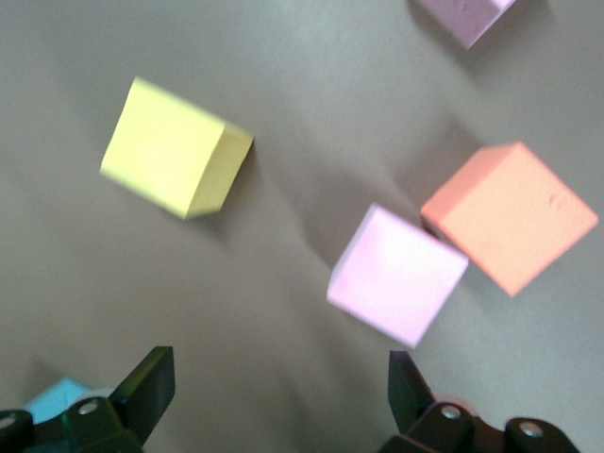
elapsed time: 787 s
What's the depth to pixel (x=53, y=201)? (Unit: centimetres) Use a full sentence.
The distance from the camera to pixel (x=53, y=201) is 30.2cm.
From where this photo was taken, how far away is the yellow block @ (x=175, y=152)? (Unit: centimetres) Use a full sentence.
In this image, the depth of the yellow block @ (x=175, y=152) is roughly 21.8cm.
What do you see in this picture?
Several pastel-coloured blocks lie on a plain grey surface, with black gripper fingers showing at the bottom edge.
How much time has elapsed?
787 seconds have elapsed.
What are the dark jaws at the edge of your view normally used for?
They are used for grasping and holding objects.
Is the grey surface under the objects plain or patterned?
Plain, with soft shadows
